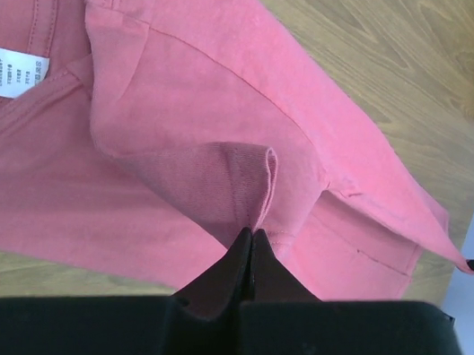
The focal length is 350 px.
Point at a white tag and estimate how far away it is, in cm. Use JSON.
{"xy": [10, 73], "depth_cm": 19.5}
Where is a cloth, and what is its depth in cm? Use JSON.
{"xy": [181, 125], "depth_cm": 26.0}
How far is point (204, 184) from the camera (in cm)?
16.5
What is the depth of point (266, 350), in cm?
3.0
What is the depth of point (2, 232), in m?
0.214
